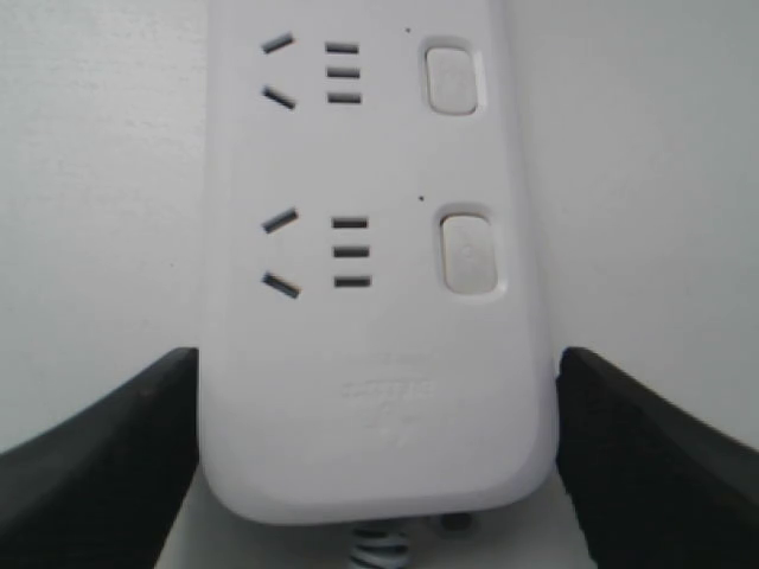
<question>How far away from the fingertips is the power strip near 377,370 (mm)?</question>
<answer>12 mm, roughly.</answer>
